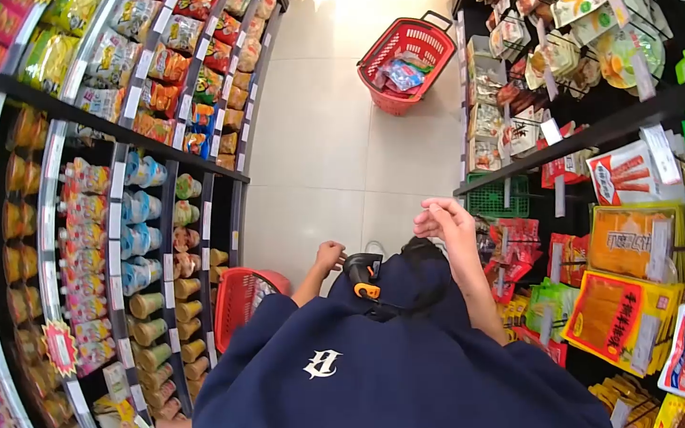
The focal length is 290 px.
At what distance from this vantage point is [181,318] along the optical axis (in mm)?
1017

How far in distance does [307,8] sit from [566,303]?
211.3cm

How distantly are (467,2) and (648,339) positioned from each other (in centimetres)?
177.3

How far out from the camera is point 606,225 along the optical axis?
46.3cm

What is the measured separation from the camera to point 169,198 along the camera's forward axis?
3.076ft

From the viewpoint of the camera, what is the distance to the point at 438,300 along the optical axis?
1.744 feet

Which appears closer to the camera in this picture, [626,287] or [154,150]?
[626,287]

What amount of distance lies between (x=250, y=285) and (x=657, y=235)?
1589 mm

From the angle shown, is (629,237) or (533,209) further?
(533,209)

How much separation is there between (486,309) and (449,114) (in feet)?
4.461

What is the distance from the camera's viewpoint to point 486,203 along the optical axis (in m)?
1.343

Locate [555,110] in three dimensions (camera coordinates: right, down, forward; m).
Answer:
(0.934, -0.485, 1.002)

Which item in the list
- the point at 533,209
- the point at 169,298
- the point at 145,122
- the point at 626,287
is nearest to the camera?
the point at 626,287

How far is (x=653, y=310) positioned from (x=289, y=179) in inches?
70.27

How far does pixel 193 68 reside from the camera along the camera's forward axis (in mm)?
941

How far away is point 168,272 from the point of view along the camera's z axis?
2.979 feet

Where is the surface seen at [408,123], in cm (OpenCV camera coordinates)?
(34.7, -49.5, 152.0)

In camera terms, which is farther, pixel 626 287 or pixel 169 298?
pixel 169 298

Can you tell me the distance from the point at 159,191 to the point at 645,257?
1.371m

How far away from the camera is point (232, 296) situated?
4.363 ft

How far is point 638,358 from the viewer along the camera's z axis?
23.9cm

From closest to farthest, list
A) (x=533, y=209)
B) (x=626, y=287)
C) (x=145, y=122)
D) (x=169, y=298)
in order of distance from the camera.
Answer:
(x=626, y=287), (x=145, y=122), (x=169, y=298), (x=533, y=209)

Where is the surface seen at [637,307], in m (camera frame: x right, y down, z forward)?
(0.548, 0.179, 0.320)
